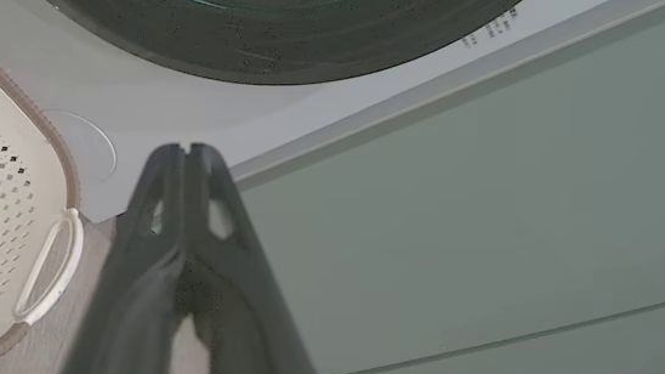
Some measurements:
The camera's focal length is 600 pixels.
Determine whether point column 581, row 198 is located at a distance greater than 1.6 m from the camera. No
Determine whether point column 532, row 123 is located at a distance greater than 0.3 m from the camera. Yes
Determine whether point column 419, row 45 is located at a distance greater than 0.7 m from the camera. No
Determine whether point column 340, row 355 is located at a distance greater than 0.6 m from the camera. Yes
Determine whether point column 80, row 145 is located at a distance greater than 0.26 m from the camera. Yes
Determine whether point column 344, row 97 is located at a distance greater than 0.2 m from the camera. Yes
